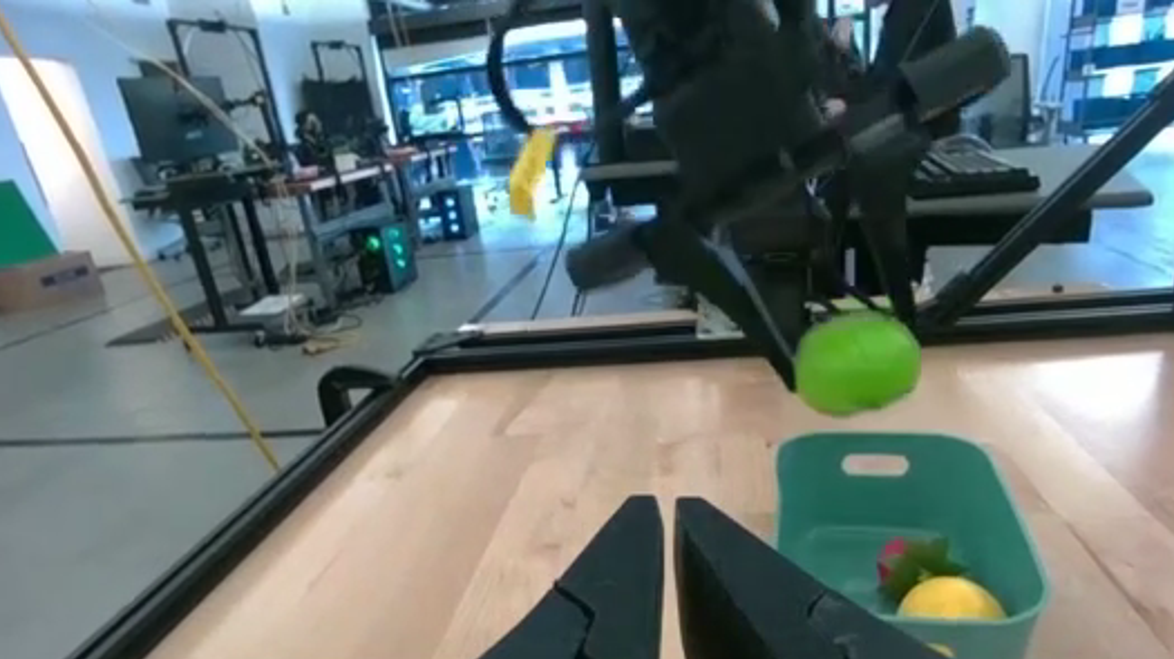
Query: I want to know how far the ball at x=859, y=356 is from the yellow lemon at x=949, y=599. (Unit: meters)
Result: roughly 0.104 meters
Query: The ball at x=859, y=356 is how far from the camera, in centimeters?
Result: Maybe 27.8 centimeters.
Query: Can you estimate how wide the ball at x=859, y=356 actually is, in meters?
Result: It measures about 0.048 meters.
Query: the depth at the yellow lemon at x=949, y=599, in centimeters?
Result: That's 28.5 centimeters.
